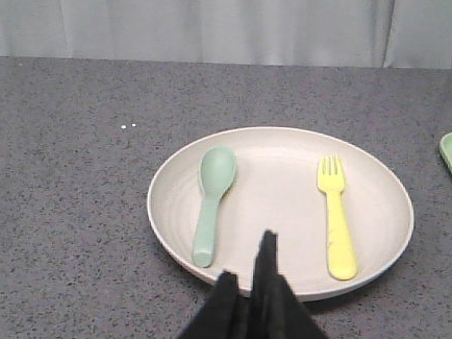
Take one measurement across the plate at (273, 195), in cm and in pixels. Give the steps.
Physical size ≈ 22.1 cm
Edge pixels: (146, 203), (412, 222)
Apparent size = √((412 − 146)² + (222 − 203)²) = 267 px
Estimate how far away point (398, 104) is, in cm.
65.8
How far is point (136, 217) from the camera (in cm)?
46.1
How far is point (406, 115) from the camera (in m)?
0.636
